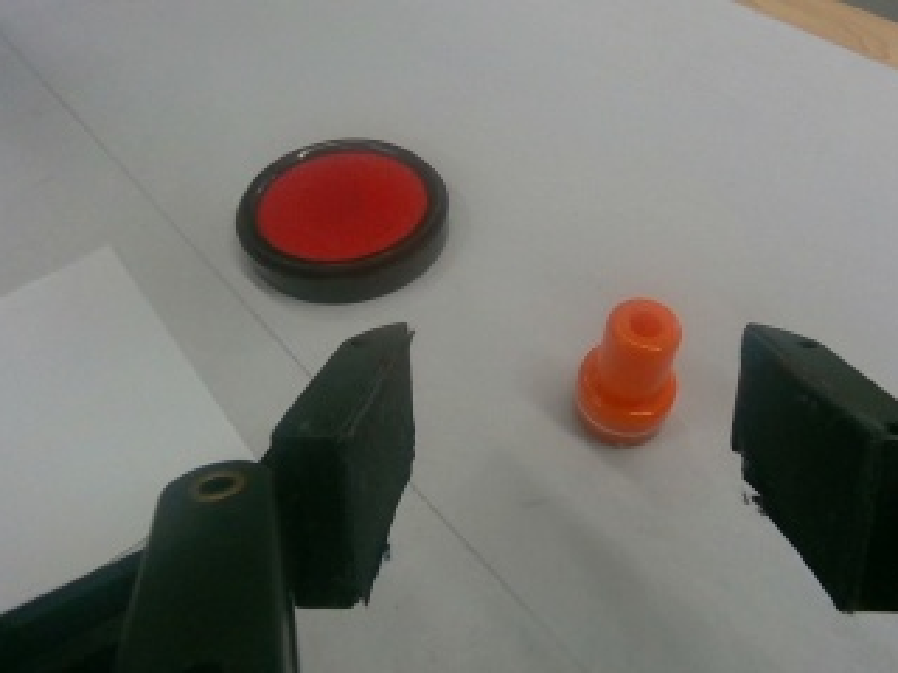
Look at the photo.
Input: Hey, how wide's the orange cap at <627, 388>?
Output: approximately 0.9 in
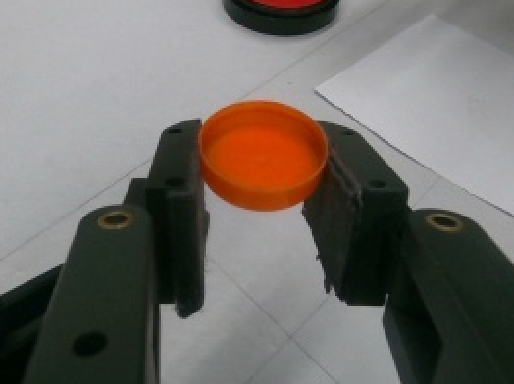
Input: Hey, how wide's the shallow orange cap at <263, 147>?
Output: approximately 1.0 in
